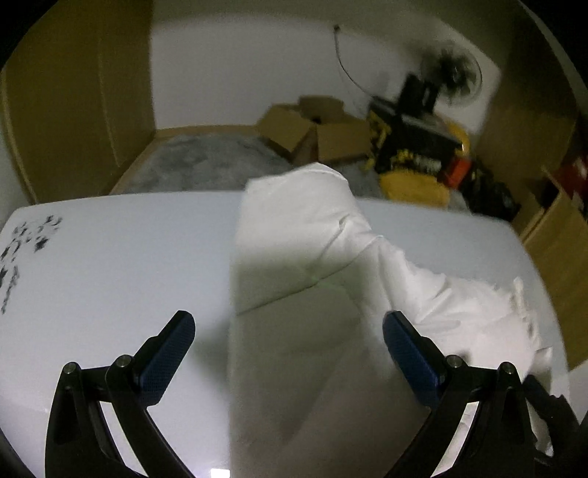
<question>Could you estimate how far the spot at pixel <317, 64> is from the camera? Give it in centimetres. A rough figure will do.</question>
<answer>103</answer>
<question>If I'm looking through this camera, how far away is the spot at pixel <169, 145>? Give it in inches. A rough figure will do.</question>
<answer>43</answer>
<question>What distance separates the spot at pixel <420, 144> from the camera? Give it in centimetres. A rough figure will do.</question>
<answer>103</answer>
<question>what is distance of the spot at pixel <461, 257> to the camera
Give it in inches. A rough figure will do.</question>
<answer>12</answer>
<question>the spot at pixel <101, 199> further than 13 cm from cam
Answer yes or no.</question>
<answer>yes</answer>
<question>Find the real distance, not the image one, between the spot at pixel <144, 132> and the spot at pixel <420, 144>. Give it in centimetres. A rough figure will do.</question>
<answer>162</answer>
